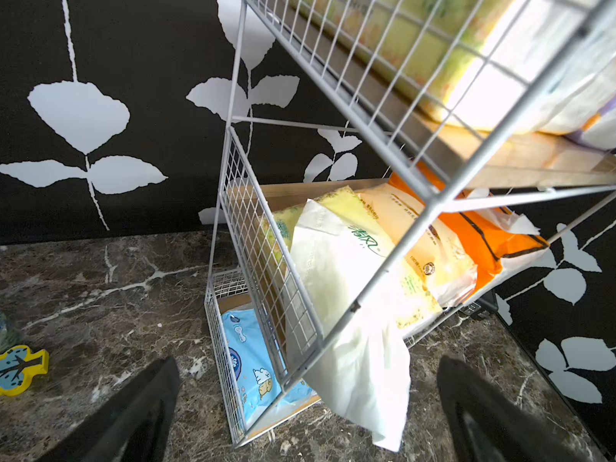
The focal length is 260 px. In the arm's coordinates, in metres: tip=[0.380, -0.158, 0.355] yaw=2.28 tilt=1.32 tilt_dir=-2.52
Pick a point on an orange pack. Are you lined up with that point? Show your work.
Orange pack: at (489, 244)
Where the gripper would land if it went straight down: below the picture
Offset right in the picture: about 0.189 m
Offset up in the picture: about 0.137 m
Picture right, in the arm's axes = (cos(yaw), sin(yaw)) = (cos(2.28), sin(2.28)) = (-0.651, 0.759)
Picture up, in the arm's axes = (-sin(yaw), cos(yaw)) = (-0.759, -0.651)
Move = offset right * picture right + offset up * picture up = 0.189 * (-0.651, 0.759) + 0.137 * (-0.759, -0.651) = (-0.227, 0.054) m
New position = tip + move = (0.380, -0.158) + (-0.227, 0.054) = (0.153, -0.104) m
Distance to move = sqrt((-0.227)^2 + 0.054^2) = 0.233 m
Lined up (within 0.02 m)? 0.233 >= 0.02, so no
